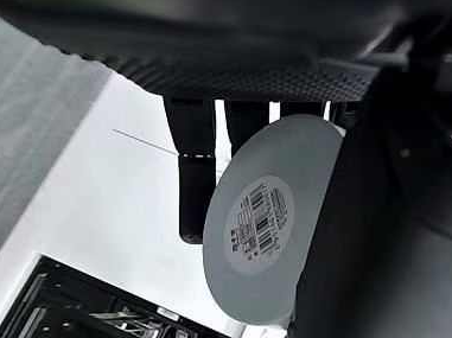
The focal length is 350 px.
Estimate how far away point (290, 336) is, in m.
0.073
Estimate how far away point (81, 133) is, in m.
1.085
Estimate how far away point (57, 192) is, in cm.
103.5
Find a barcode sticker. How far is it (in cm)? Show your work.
Pixel: (261, 218)
Opposite edges: (259, 179), (259, 270)
Size in pixels = 270 - 179 = 91 px
Real size: about 2.8 cm
Depth = focal length * real size / size in pixels = 350 * 2.8 / 91 = 10.8 cm
